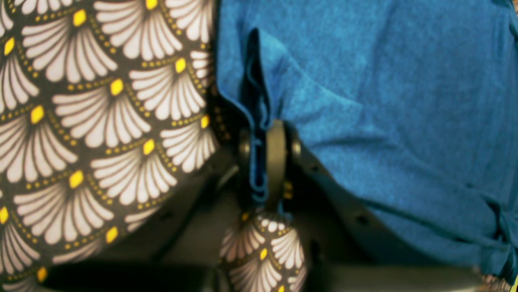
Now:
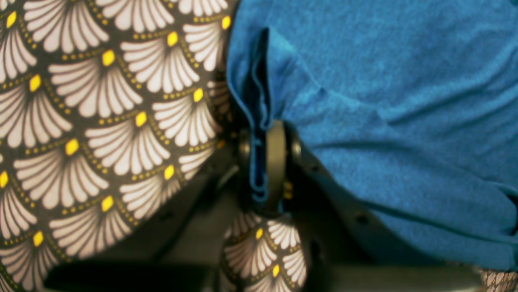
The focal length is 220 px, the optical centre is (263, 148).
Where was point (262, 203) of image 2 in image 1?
on the gripper
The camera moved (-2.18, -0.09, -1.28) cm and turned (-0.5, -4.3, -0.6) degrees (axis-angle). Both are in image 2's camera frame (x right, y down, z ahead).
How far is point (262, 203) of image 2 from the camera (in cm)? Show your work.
In image 1: it moves with the camera, so can't triangulate
Depth by eye ≈ 10.1 cm
